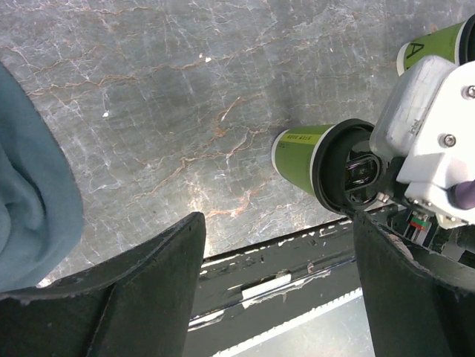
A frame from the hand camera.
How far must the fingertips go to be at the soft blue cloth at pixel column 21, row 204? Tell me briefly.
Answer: My estimate: 0.205 m.
